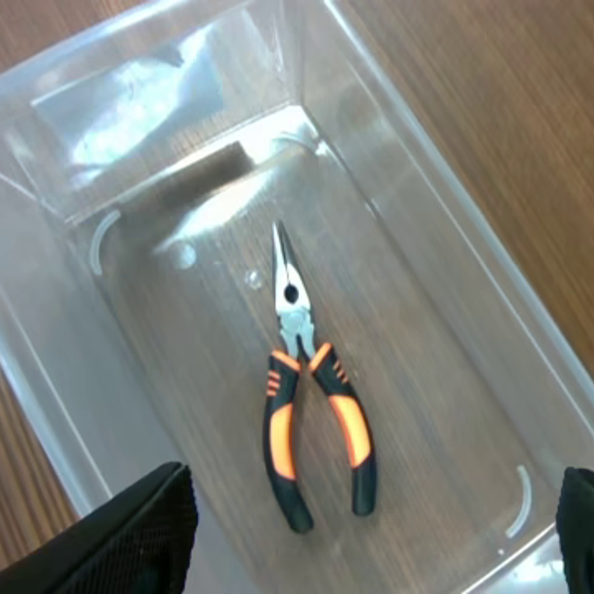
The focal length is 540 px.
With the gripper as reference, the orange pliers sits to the left.
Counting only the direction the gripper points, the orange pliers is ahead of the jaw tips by 20.4 centimetres.
